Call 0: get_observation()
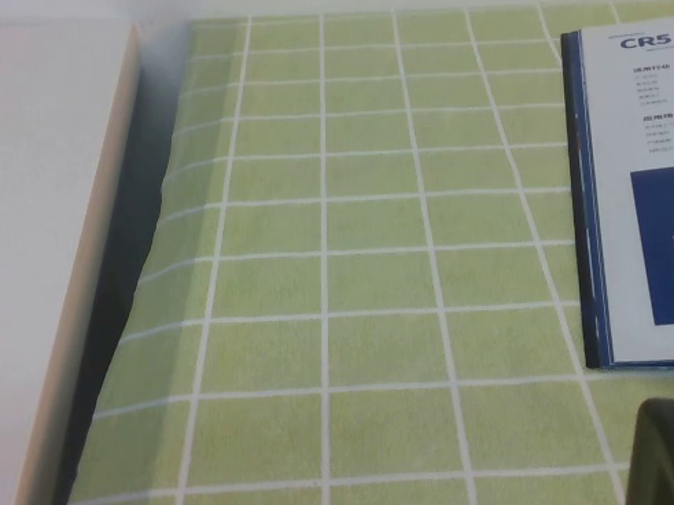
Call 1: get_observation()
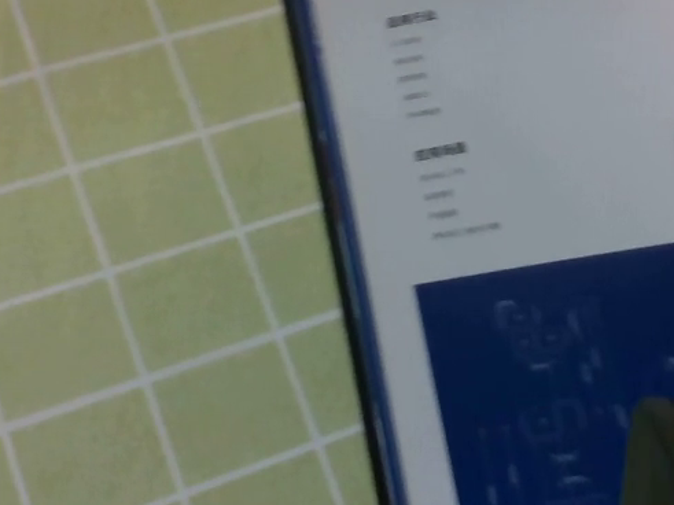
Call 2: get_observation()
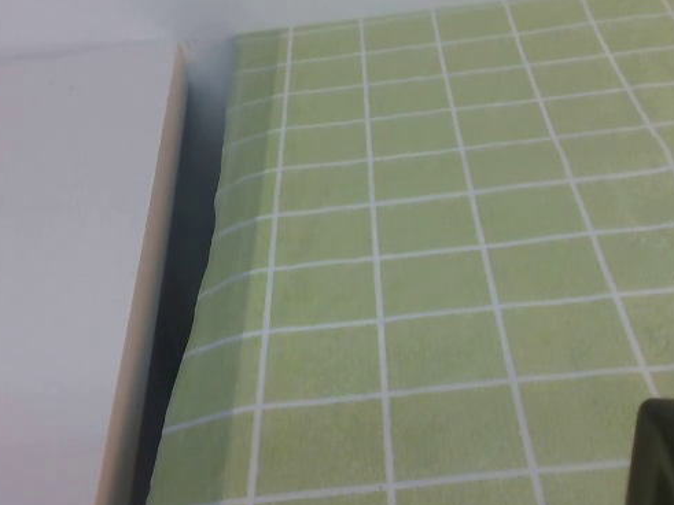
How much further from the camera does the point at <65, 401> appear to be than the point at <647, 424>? 26.5 centimeters.
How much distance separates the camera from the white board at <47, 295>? 42.5 centimeters.
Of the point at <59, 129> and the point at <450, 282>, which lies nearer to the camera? The point at <450, 282>.
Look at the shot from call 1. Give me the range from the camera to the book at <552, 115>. 35.0 centimeters.
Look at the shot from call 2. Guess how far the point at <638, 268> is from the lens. 38.2 centimeters.
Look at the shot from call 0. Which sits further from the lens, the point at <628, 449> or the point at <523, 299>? The point at <523, 299>.
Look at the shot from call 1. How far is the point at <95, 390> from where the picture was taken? 32.8 centimeters.
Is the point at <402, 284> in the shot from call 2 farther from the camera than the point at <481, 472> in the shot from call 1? Yes.
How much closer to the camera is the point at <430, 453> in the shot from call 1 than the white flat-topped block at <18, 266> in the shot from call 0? 10.1 centimeters.
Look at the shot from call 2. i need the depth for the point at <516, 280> 38.9 centimeters.
